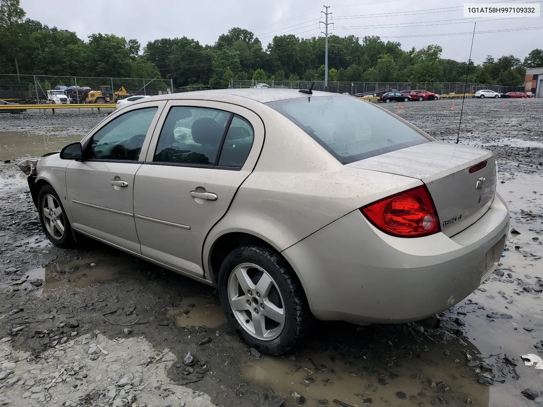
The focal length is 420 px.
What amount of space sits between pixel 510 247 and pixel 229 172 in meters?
3.26

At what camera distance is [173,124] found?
129 inches

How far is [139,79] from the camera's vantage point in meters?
37.2

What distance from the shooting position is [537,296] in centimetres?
342

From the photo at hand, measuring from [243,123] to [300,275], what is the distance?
3.61 ft

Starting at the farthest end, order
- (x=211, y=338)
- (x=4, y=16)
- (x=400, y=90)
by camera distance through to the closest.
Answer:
(x=4, y=16) > (x=400, y=90) > (x=211, y=338)

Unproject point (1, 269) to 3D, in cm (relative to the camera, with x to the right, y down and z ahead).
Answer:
(-271, 66, 422)

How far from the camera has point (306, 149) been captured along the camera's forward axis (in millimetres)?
2461

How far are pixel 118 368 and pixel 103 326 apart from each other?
1.94ft

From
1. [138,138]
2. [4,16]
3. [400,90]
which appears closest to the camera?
[138,138]

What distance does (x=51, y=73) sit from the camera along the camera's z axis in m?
79.2

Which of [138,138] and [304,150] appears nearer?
[304,150]

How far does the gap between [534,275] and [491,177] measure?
1.58 m

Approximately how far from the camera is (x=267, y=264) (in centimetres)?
248

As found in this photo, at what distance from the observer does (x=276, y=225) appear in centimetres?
242

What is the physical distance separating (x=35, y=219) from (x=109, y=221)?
2779 mm

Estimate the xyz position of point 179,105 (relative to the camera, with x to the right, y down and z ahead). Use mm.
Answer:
(-723, -766, 3283)

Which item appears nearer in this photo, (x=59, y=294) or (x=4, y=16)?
(x=59, y=294)

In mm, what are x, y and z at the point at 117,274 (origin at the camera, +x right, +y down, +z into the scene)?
(-1477, 687, 4035)

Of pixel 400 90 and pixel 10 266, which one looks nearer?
pixel 10 266

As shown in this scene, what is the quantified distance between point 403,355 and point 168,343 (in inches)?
61.9

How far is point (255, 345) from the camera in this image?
2750 mm

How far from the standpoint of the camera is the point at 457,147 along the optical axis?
115 inches
